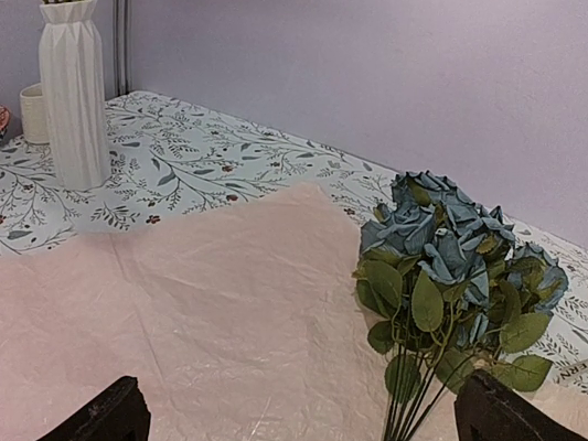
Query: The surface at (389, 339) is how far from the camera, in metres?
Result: Approximately 0.315 metres.
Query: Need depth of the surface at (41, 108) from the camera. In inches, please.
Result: It's about 19.2 inches away.
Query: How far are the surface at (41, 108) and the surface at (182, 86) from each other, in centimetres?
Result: Somewhere around 30.5 centimetres.
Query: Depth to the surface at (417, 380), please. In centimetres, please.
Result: About 28.0 centimetres.
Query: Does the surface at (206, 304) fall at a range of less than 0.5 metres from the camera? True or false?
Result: true
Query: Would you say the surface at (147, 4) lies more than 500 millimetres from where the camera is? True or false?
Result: true
